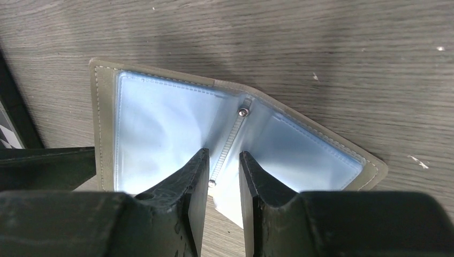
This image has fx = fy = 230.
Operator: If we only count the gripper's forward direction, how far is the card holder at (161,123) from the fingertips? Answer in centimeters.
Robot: 0.5 centimetres.
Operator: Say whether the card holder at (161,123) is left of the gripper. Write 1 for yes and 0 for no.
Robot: 1
